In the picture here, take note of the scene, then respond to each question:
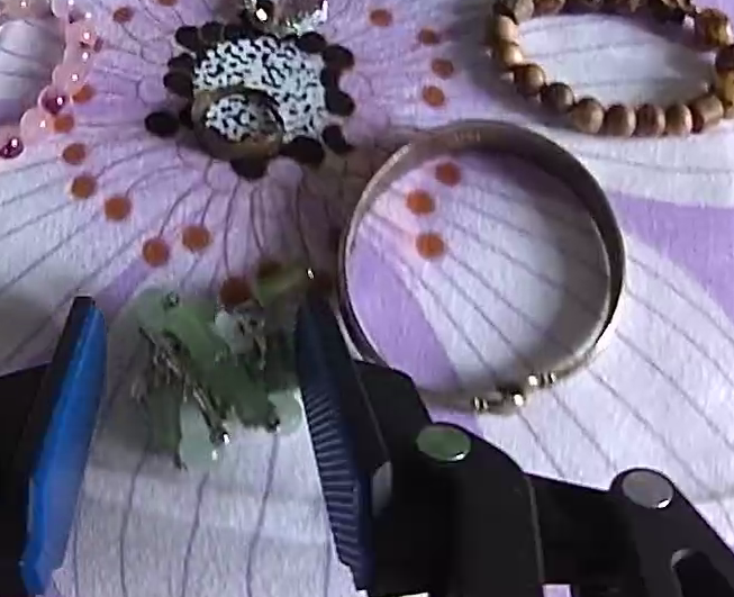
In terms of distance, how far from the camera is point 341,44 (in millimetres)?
163

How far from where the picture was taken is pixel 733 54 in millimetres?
157

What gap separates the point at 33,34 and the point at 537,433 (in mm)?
160

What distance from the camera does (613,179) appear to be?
15.1 cm

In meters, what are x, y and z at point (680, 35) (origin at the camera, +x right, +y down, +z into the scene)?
(0.091, -0.065, 0.169)

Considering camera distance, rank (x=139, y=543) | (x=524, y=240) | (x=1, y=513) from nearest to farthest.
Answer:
1. (x=1, y=513)
2. (x=139, y=543)
3. (x=524, y=240)

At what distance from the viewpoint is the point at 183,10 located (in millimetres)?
167

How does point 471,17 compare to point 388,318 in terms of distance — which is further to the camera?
point 471,17

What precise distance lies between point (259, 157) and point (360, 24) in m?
0.05

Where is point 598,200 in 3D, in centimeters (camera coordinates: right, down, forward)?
(5.1, -1.9, 14.3)

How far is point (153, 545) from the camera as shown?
118 millimetres

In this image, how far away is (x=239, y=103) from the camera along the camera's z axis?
156mm

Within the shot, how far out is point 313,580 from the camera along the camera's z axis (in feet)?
0.39

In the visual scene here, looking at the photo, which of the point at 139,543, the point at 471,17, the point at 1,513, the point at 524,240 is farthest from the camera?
the point at 471,17

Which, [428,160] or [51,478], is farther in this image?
[428,160]

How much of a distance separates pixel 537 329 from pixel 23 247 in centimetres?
11.1

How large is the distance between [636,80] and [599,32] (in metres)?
0.02

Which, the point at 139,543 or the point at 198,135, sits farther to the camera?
the point at 198,135

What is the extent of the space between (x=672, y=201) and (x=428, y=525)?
102mm

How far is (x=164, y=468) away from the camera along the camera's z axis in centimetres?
12.4

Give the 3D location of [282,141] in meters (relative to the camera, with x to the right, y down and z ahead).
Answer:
(-0.019, -0.035, 0.152)

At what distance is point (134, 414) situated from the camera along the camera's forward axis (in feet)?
0.42

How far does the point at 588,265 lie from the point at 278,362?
6.7 cm
